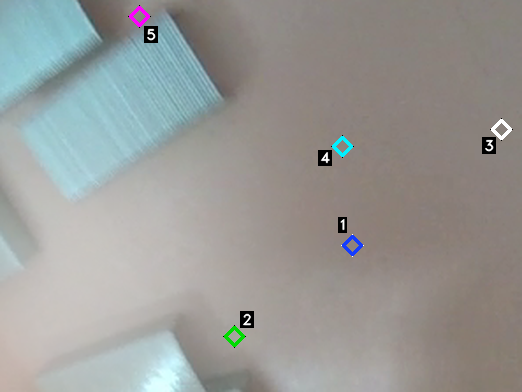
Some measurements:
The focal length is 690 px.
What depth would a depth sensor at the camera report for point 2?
About 10.7 centimeters.
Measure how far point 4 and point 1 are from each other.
It's about 1.4 centimeters.
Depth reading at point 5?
Its depth is about 9.4 centimeters.
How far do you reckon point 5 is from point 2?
Estimated: 4.9 centimeters.
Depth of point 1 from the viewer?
The depth is 9.9 centimeters.
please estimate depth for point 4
It's roughly 9.4 centimeters from the lens.
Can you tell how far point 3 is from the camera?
Maybe 9.0 centimeters.
